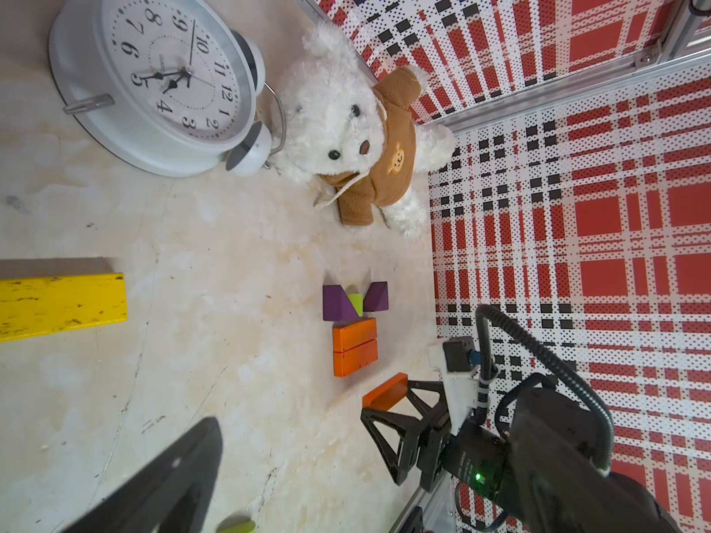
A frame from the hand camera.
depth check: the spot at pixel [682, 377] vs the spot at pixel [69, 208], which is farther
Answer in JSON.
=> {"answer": "spot at pixel [682, 377]"}
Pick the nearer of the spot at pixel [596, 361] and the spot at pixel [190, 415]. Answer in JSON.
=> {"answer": "spot at pixel [190, 415]"}
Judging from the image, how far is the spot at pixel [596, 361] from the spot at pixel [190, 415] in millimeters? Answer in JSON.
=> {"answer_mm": 692}
